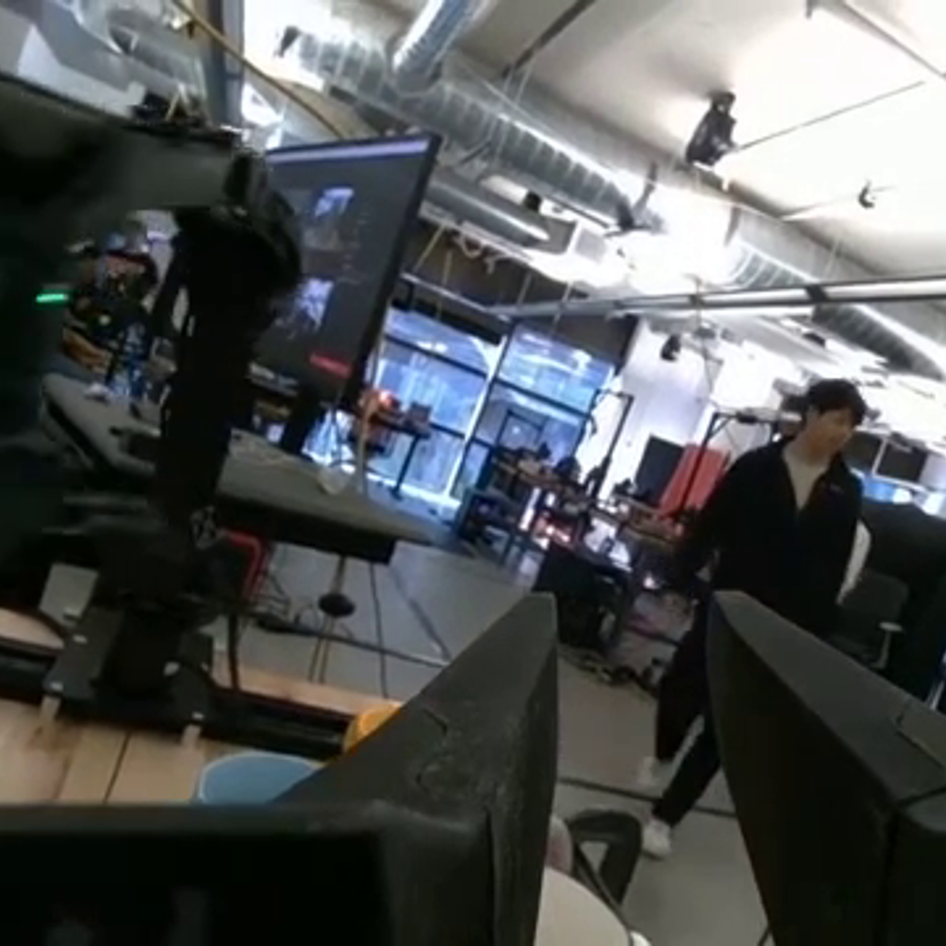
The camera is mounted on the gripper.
From the wrist camera's point of view, how high or low is the blue mug relative to the gripper's aim?

23 cm down.

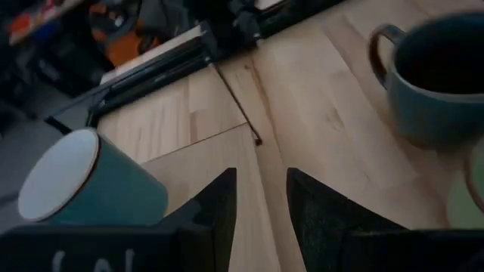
From the wrist camera's point of view, how high or low is the blue mug seen at (432, 78) relative to the gripper's aim?

3 cm up.

